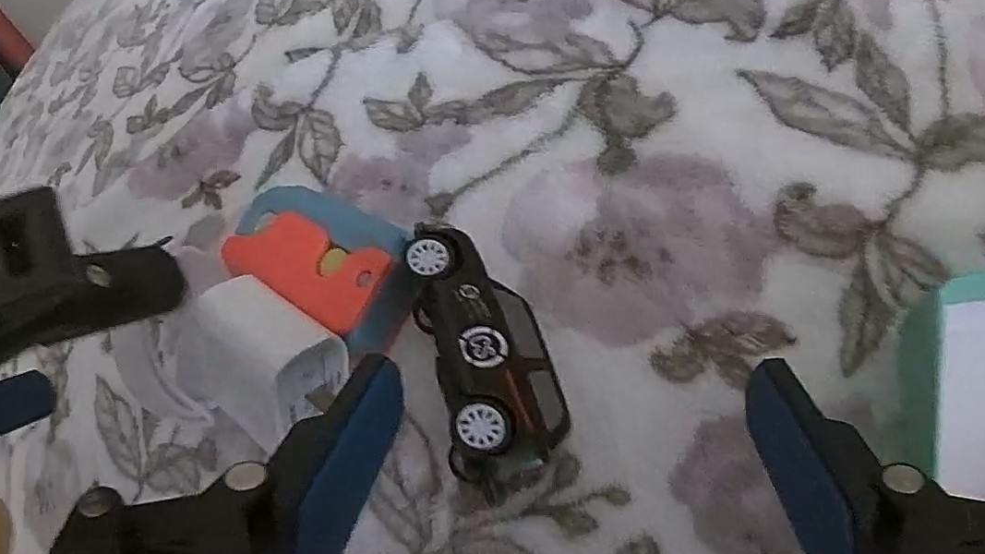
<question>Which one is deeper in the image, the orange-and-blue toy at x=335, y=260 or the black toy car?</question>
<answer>The orange-and-blue toy.</answer>
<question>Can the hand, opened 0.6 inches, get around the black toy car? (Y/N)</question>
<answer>N.</answer>
